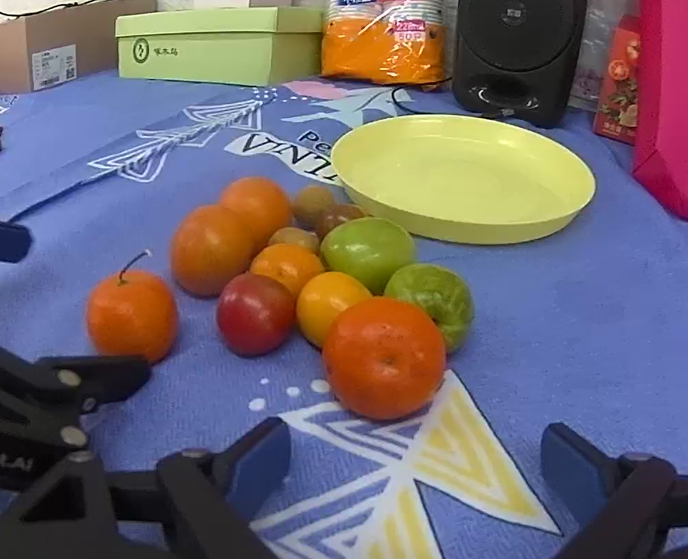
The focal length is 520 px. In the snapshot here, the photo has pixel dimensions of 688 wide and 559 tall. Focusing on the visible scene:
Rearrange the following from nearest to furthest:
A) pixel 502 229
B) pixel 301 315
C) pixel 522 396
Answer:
1. pixel 522 396
2. pixel 301 315
3. pixel 502 229

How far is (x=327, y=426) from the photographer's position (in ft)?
0.557

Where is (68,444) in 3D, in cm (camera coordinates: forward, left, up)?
(10.8, 6.8, -3.8)

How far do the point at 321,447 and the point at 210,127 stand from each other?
37.0 centimetres

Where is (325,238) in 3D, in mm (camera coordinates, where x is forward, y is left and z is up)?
(247, 9, 20)

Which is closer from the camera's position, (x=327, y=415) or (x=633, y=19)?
(x=327, y=415)

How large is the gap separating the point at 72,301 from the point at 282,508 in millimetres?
165

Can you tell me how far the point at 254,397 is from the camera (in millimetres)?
182

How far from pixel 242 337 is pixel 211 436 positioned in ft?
0.152

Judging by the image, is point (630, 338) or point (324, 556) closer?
point (324, 556)

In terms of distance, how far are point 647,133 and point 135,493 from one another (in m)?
0.398

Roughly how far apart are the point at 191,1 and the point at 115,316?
29.48 inches

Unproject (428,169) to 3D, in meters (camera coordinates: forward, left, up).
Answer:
(0.373, -0.061, 0.082)

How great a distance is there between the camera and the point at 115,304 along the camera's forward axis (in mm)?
191

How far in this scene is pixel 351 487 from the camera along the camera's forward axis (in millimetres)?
148

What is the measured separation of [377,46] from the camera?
0.542 m

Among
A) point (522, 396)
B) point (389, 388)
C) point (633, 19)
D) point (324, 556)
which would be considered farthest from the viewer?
point (633, 19)

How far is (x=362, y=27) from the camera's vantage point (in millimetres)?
540

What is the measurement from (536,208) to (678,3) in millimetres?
220

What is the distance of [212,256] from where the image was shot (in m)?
0.235

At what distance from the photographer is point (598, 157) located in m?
0.389

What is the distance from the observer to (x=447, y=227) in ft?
0.925

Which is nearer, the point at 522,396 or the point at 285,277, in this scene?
the point at 522,396
